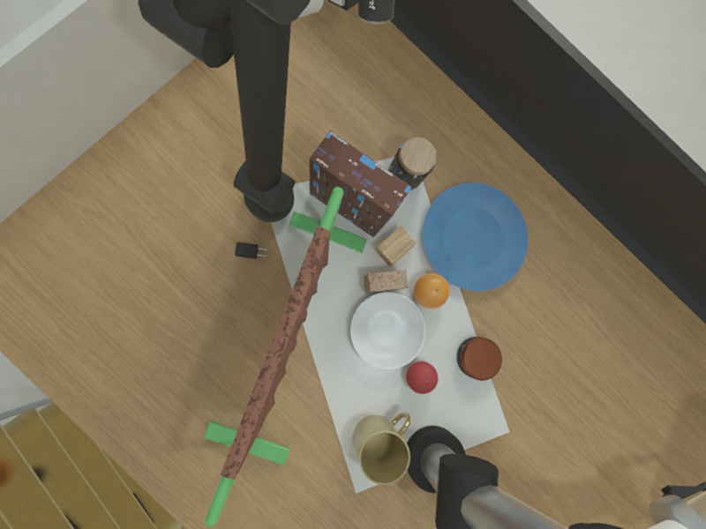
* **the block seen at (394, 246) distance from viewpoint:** 0.798 m
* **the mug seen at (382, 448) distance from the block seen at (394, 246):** 0.399 m
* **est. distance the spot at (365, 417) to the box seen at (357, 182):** 0.458 m
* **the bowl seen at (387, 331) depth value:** 0.809 m
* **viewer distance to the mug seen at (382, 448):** 0.782 m
